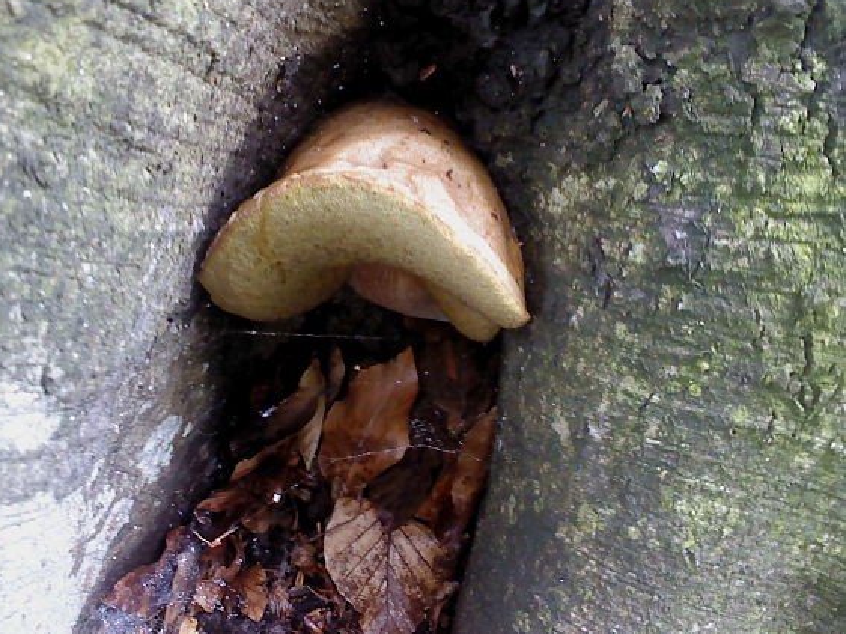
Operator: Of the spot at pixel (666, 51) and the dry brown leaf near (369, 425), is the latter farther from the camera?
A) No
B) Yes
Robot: B)
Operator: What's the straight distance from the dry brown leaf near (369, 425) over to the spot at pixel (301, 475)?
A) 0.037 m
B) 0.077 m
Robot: A)
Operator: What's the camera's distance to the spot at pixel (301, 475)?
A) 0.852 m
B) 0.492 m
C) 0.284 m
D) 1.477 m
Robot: B)
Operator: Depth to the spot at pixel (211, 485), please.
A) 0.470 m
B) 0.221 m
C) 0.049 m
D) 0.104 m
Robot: A)
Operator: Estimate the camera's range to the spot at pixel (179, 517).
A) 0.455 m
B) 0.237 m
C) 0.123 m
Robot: A)
